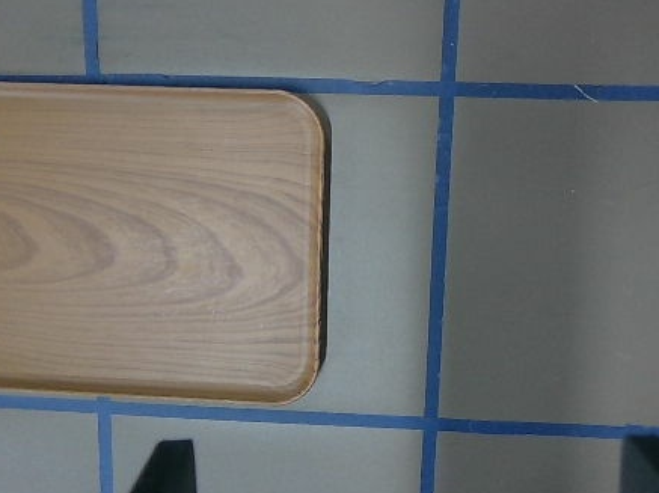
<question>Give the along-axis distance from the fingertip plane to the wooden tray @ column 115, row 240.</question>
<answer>The fingertips would come level with the wooden tray after a forward move of 33.6 centimetres.</answer>
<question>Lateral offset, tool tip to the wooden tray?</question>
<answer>Compared with the fingertips, the wooden tray sits off to the side by 17.9 centimetres to the left.</answer>
